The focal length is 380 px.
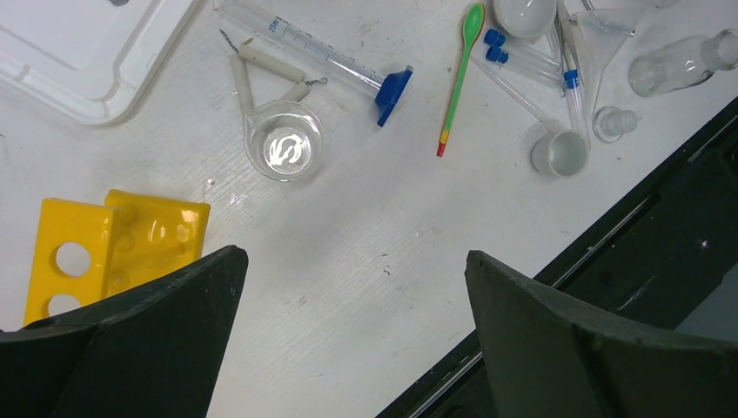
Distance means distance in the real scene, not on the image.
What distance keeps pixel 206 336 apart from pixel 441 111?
305 mm

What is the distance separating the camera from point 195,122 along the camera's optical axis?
0.32 metres

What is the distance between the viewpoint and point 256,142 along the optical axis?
32.6 centimetres

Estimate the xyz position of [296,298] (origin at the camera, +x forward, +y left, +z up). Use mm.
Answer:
(346, 65, -78)

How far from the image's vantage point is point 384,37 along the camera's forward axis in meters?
0.34

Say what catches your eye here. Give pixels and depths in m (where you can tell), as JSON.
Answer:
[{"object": "yellow holed rack", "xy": [113, 252]}, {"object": "small clear beaker", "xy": [284, 139]}, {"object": "green spatula", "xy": [461, 70], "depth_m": 0.352}]

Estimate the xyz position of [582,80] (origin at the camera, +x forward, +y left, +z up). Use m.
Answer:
(0.383, -0.221, 0.136)

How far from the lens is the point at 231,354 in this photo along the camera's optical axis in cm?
33.8

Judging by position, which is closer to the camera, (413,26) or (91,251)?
(91,251)

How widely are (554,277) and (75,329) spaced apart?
1.387 ft

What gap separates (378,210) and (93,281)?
0.22 metres

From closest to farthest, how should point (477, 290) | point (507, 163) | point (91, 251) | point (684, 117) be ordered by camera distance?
point (477, 290) < point (91, 251) < point (507, 163) < point (684, 117)

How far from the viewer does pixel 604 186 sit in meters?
0.40

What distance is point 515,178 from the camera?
0.38 meters

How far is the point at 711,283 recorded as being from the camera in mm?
436

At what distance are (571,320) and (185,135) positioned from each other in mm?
321

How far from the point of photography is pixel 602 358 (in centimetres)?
6.2

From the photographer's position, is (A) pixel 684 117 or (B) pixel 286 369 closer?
(B) pixel 286 369
